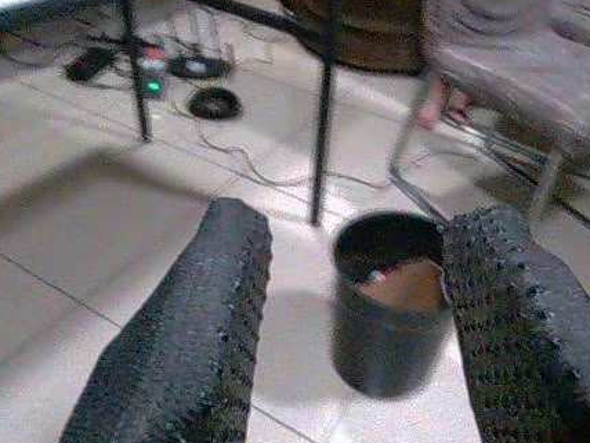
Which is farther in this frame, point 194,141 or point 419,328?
point 194,141

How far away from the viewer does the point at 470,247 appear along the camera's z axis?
0.095 meters

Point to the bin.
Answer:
(388, 301)

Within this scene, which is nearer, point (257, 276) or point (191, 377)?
point (191, 377)

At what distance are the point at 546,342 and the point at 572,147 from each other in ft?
3.493

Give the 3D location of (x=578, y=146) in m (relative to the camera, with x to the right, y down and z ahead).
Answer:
(0.520, -0.138, 0.999)

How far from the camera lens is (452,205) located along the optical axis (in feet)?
4.752

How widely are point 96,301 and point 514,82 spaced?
3.091 feet

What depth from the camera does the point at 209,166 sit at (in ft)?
4.962

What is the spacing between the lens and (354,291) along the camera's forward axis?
87.3cm

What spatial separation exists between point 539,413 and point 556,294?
0.58 inches

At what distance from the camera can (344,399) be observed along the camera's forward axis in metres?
1.006

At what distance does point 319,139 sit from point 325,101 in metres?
0.093

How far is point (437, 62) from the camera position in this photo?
123.5 centimetres

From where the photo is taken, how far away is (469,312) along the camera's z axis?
0.306 ft

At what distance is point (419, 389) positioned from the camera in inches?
40.22

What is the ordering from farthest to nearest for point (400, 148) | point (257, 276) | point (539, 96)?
point (400, 148) > point (539, 96) > point (257, 276)

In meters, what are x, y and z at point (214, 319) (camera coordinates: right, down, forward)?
(-0.010, 0.011, 0.068)
